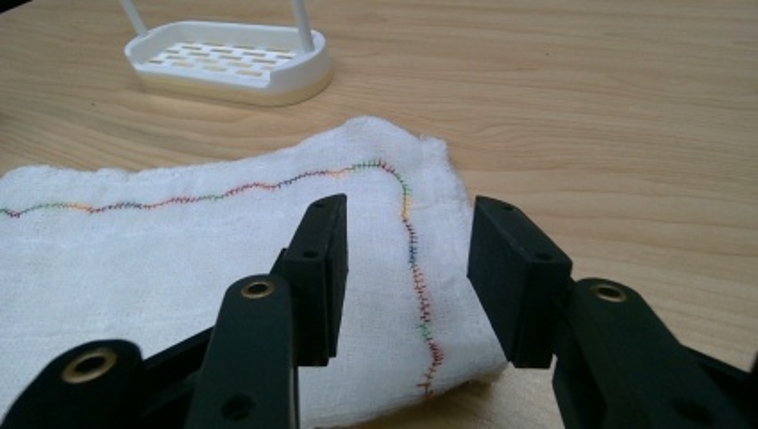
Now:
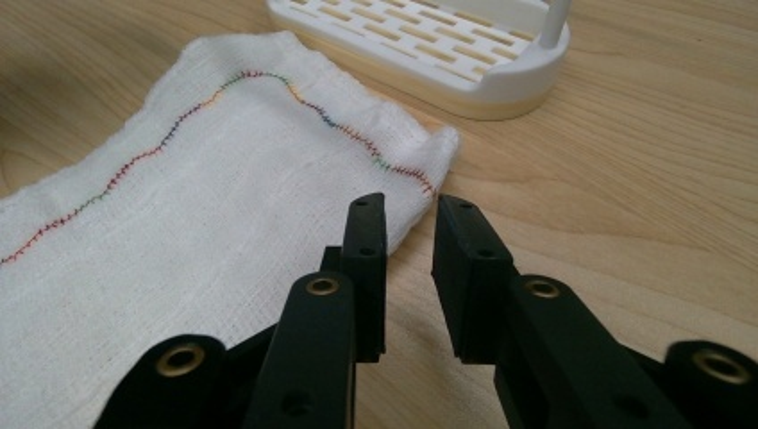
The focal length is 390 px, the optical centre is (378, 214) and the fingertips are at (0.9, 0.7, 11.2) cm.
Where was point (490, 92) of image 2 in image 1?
[278, 83]
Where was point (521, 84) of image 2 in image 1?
[298, 75]
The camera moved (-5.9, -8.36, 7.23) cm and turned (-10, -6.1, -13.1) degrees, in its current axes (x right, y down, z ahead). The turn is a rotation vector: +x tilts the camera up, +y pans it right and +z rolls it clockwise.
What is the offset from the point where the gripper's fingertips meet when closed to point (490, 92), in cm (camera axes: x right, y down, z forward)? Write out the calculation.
Match in image 1: (278, 83)
Lens distortion: small
With the camera's turn undone = (278, 83) rotated by (10, 6.1, 13.1) degrees = (357, -11)
Parallax in x = 357 - 490 = -133 px
Pixels from centre = 357 - 378 = -21 px
Depth = (focal length × move right - pixels from centre × move ahead) / parallax = (390 × (-5.9) - (-21) × 7.23) / (-133) = (-2301 - (-151.83)) / (-133) = -2149.17 / (-133) = 16.2 cm
Right of the camera = (x - centre x) × depth / focal length = (490 - 378) × 16.2 / 390 = 4.7 cm
Down from the camera = (y - centre y) × depth / focal length = (92 - 214) × 16.2 / 390 = -5.1 cm
Offset = (right, down, depth) - fingertips = (4.7, -5.1, 16.2) - (0.9, 0.7, 11.2) = (3.8, -5.8, 5.0) cm
Is that point where the fingertips would close? no
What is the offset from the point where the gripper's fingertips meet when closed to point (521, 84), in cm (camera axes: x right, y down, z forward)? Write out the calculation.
Match in image 1: (298, 75)
Lens distortion: small
With the camera's turn undone = (298, 75) rotated by (10, 6.1, 13.1) degrees = (379, -16)
Parallax in x = 379 - 521 = -142 px
Pixels from centre = 379 - 378 = 1 px
Depth = (focal length × move right - pixels from centre × move ahead) / parallax = (390 × (-5.9) - 1 × 7.23) / (-142) = (-2301 - 7.23) / (-142) = -2308.23 / (-142) = 16.3 cm
Right of the camera = (x - centre x) × depth / focal length = (521 - 378) × 16.3 / 390 = 6.0 cm
Down from the camera = (y - centre y) × depth / focal length = (84 - 214) × 16.3 / 390 = -5.4 cm
Offset = (right, down, depth) - fingertips = (6.0, -5.4, 16.3) - (0.9, 0.7, 11.2) = (5.1, -6.1, 5.1) cm
Is that point where the fingertips would close? no
